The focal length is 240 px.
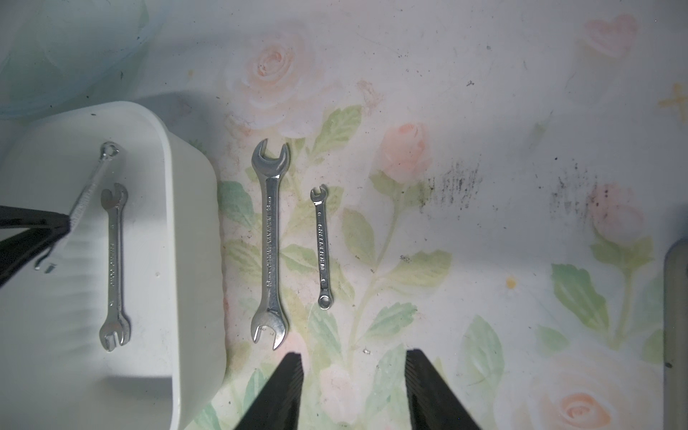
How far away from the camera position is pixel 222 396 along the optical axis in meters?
0.22

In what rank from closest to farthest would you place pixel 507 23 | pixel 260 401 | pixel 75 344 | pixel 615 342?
pixel 260 401
pixel 615 342
pixel 507 23
pixel 75 344

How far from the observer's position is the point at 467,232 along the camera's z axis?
196 mm

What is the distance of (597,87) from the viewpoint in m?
0.19

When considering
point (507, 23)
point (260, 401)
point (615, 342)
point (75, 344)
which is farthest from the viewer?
point (75, 344)

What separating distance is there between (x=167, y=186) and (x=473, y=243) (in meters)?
0.23

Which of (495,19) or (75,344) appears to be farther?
(75,344)

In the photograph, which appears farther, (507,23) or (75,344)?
(75,344)

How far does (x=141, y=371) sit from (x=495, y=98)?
0.39 m

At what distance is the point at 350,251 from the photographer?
0.21 m

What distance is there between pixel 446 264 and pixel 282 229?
5.64 inches

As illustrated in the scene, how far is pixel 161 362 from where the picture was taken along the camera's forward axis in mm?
228

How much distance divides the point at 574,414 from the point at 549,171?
0.17m

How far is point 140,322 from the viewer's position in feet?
0.77

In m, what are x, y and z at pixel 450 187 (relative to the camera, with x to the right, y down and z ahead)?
(0.087, -0.026, 0.201)

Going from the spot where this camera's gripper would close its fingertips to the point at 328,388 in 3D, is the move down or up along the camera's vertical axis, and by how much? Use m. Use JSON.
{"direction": "down", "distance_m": 0.081}

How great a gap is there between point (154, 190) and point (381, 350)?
0.857 ft

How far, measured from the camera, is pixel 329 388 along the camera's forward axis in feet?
0.67

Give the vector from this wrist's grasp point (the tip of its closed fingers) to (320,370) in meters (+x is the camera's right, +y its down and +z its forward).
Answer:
(-0.022, 0.068, 0.110)

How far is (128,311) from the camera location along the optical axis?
23.7 cm

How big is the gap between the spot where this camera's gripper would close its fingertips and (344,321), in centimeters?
11.4

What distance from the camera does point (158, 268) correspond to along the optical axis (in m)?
0.24

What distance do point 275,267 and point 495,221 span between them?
0.19m

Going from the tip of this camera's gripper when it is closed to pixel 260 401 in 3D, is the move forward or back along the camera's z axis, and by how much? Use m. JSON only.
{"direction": "back", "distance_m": 0.026}

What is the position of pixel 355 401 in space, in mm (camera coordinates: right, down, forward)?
(8, 139, 199)

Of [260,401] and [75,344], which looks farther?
[75,344]

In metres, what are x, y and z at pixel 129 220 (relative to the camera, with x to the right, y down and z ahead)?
(-0.219, 0.000, 0.245)
